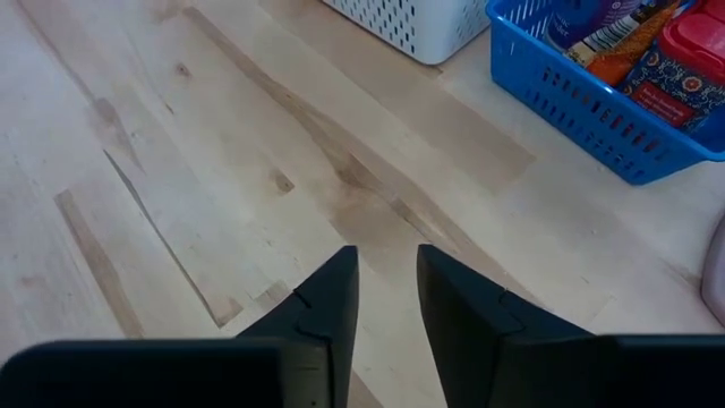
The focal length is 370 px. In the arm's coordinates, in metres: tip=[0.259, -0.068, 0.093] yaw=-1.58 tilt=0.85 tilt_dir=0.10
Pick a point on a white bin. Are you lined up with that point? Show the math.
White bin: pixel (426, 27)
Where the gripper would land if lowered straight down: (402, 325)
Gap right in the picture: about 0.026 m
Gap up in the picture: about 0.187 m
Picture right, in the arm's axes = (cos(yaw), sin(yaw)) = (cos(-1.58), sin(-1.58)) = (-0.009, -1.000)
Picture up, in the arm's axes = (-sin(yaw), cos(yaw)) = (1.000, -0.009)
Move = gap right * picture right + gap up * picture up = 0.026 * (-0.009, -1.000) + 0.187 * (1.000, -0.009) = (0.187, -0.028) m
New position = tip + move = (0.259, -0.068) + (0.187, -0.028) = (0.446, -0.096) m
Length of the move = sqrt(0.187^2 + (-0.028)^2) = 0.189 m
Lined up (within 0.02 m)? 0.189 >= 0.02, so no
